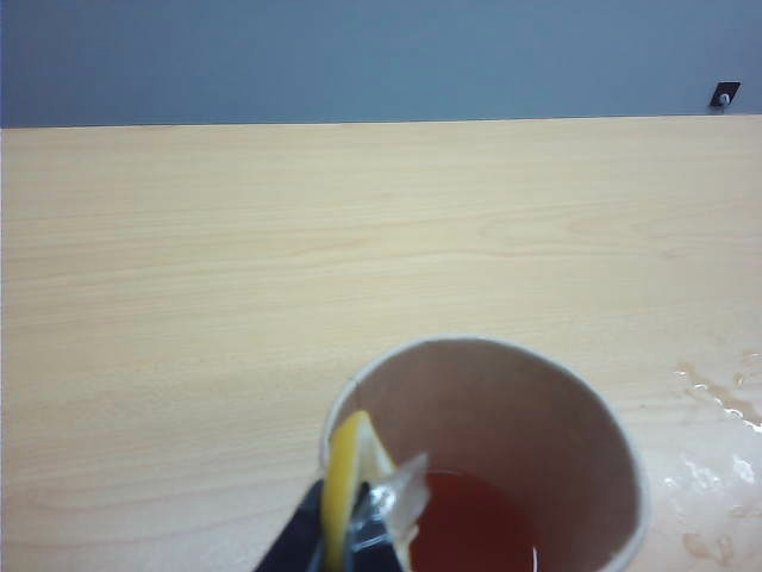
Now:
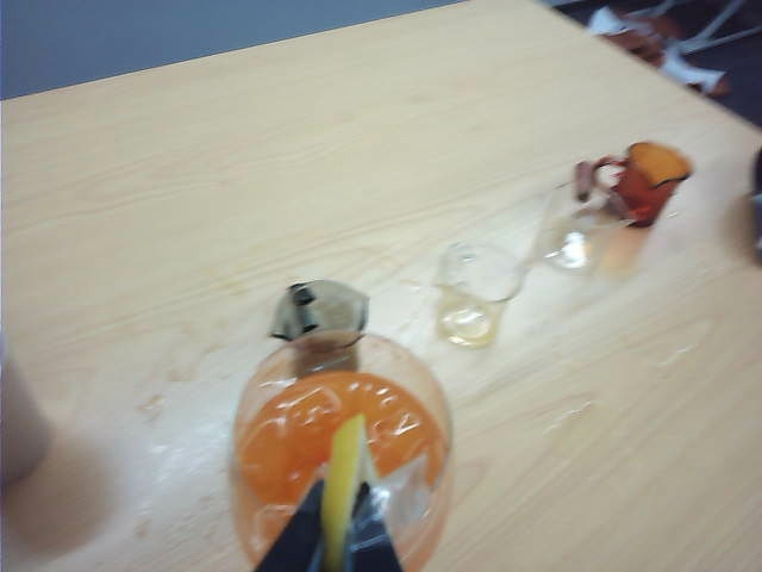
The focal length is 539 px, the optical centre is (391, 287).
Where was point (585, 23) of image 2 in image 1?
out of view
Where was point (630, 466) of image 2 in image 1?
out of view
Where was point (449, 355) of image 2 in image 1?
out of view
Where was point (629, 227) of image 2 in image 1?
out of view
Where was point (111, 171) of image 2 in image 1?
[507, 211]
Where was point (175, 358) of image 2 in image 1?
[684, 511]
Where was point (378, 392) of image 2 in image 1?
out of view
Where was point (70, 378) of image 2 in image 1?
hidden
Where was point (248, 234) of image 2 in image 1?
[724, 330]
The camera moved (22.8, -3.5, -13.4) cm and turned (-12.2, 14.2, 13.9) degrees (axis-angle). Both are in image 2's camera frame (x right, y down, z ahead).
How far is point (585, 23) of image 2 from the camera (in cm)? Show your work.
In image 1: out of view, so can't triangulate
Estimated depth ≈ 267.2 cm
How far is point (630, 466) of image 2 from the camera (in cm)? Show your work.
In image 1: out of view, so can't triangulate
Estimated depth ≈ 36.5 cm
